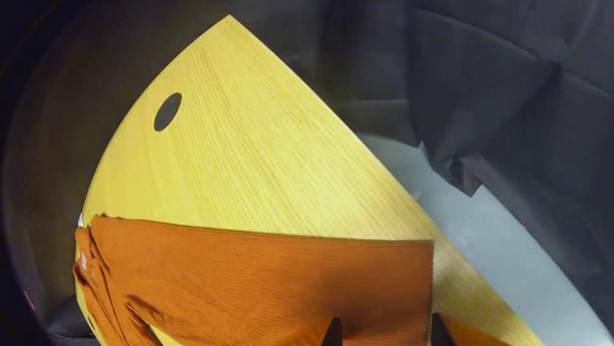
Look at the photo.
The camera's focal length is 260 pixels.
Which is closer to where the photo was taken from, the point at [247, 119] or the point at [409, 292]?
point at [409, 292]

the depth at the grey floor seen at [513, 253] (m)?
0.673

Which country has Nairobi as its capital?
Kenya

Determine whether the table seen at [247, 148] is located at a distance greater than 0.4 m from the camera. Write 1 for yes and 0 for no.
0

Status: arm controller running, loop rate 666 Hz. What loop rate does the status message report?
The reported loop rate is 666 Hz.

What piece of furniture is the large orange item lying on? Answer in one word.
Table

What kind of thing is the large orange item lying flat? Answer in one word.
Clothing

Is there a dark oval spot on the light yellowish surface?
Yes, there is a dark oval spot on it.

